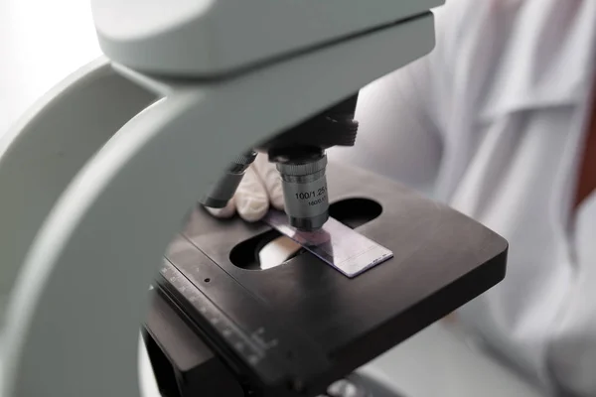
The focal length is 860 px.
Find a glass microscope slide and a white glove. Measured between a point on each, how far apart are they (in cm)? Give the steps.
Glass microscope slide: at (334, 244), depth ~ 40.9 cm
White glove: at (254, 193), depth ~ 44.8 cm
Offset in the image plane ~ 4.7 cm
Depth offset = 44.8 - 40.9 = 3.9 cm
Straight-line distance = sqrt(offset in the image plane**2 + depth offset**2) = sqrt(4.7**2 + 3.9**2) = 6.1 cm
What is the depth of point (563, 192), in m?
0.49
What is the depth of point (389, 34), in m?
0.33
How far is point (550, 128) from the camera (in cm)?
49.7
